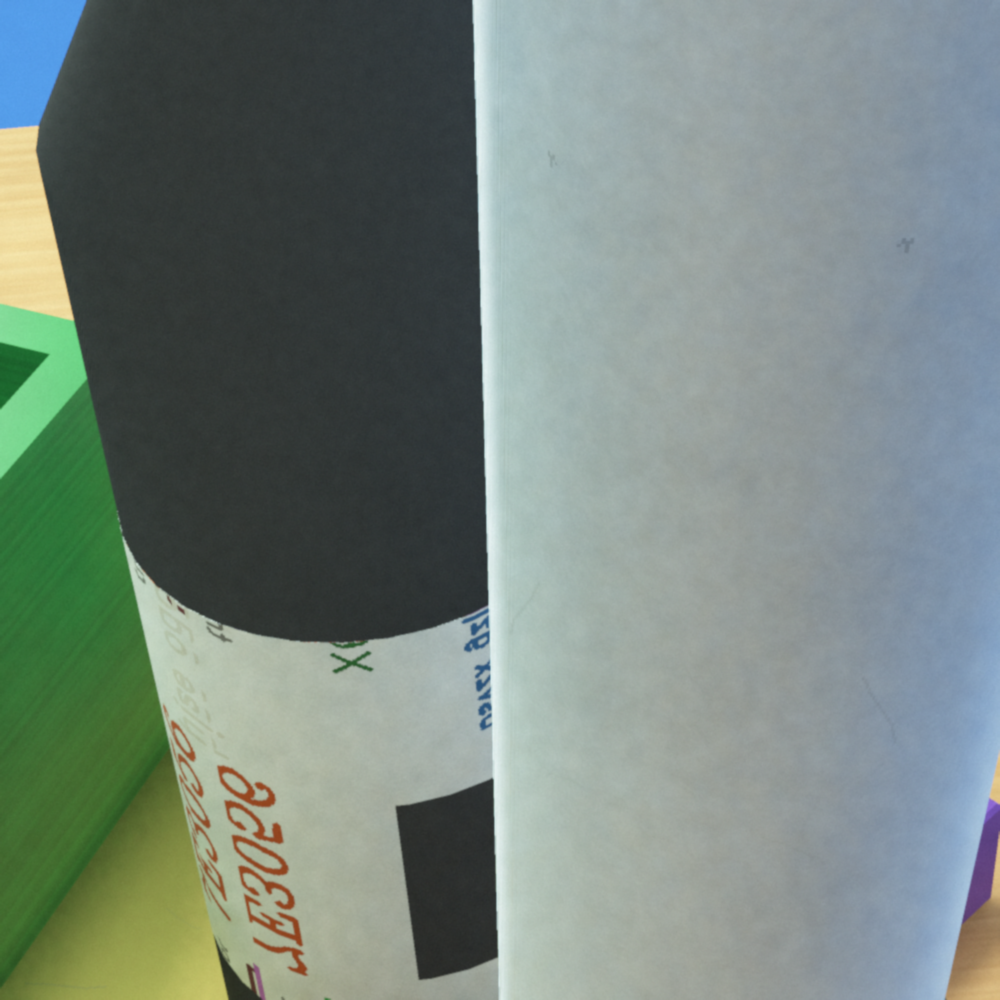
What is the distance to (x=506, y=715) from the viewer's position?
0.249 meters

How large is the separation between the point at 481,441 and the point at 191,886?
0.716 feet

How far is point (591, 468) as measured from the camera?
0.204 meters

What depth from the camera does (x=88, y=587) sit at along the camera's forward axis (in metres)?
0.530

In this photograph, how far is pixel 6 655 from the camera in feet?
1.651

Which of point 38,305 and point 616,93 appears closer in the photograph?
point 616,93

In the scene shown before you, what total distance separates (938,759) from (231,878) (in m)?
0.250

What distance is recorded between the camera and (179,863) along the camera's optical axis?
0.560m

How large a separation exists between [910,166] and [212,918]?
1.128ft

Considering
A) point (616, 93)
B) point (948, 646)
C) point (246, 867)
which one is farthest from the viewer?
point (246, 867)

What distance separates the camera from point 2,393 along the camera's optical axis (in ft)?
1.743

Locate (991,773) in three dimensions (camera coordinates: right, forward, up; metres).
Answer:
(0.052, 0.247, -0.029)

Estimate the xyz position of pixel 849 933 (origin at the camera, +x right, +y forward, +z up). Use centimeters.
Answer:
(3.7, 24.7, -4.6)

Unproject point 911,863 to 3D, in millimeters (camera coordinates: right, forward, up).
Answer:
(43, 242, -38)

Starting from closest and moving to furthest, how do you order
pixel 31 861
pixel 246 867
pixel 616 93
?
pixel 616 93 < pixel 246 867 < pixel 31 861

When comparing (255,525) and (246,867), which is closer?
(255,525)

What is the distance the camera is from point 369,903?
0.441m

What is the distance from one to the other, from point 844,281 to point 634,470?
0.030 meters

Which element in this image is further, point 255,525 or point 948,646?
point 255,525

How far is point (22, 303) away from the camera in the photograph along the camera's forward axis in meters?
0.735

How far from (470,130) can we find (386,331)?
33mm

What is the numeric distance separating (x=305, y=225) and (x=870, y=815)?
14.5 cm

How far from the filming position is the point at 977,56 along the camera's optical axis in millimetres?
167
